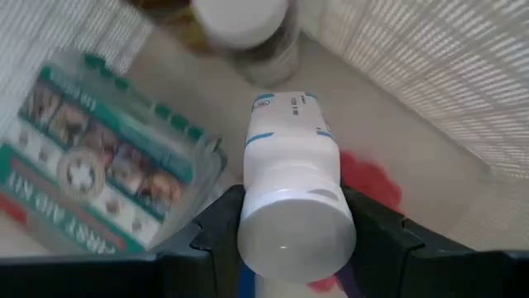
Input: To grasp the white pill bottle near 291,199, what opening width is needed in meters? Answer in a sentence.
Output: Side to side, the width of the white pill bottle near 291,199 is about 0.036 m.
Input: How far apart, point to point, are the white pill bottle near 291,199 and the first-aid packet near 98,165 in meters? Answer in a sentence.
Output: As the crow flies, the white pill bottle near 291,199 to the first-aid packet near 98,165 is 0.159 m.
